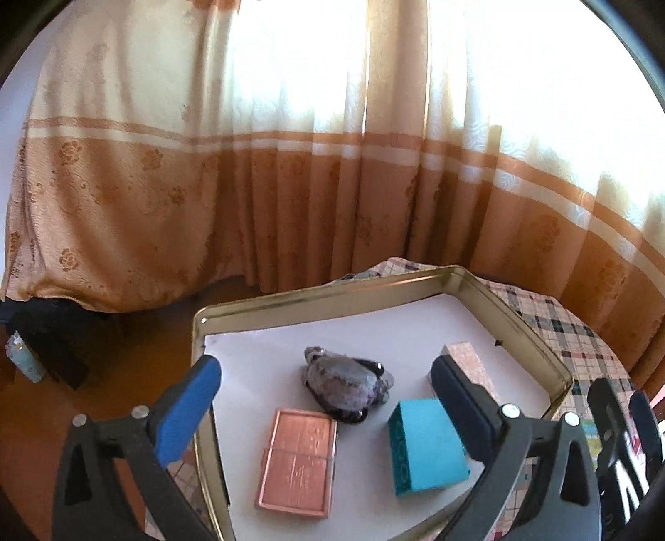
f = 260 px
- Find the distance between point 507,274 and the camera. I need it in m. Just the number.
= 0.439
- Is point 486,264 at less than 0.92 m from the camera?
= Yes
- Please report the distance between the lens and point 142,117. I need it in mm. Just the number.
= 537
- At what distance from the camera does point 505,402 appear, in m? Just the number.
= 0.170
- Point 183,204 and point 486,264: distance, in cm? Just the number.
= 101.2
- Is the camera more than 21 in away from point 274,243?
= Yes
